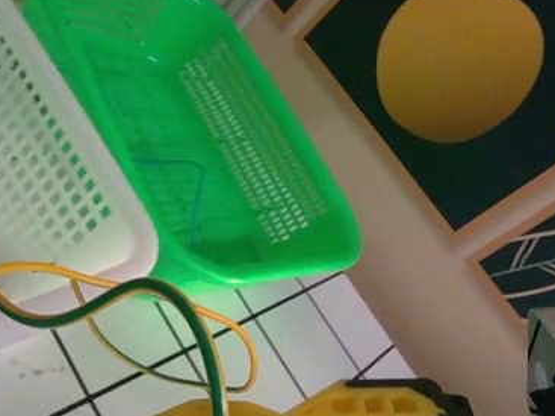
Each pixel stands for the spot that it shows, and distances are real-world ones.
The spot at pixel 226,371 and the spot at pixel 419,46 sit about 44 cm from each other.
The additional distance from the camera to the spot at pixel 226,371, beyond the spot at pixel 129,171, is 9 cm.
The distance of the spot at pixel 238,279 from the spot at pixel 224,129 is about 28 cm.
Seen from the camera, the spot at pixel 520,409 lies at a depth of 71 cm.
Between the spot at pixel 238,279 and the spot at pixel 224,129, the greater distance from the camera belongs to the spot at pixel 224,129.
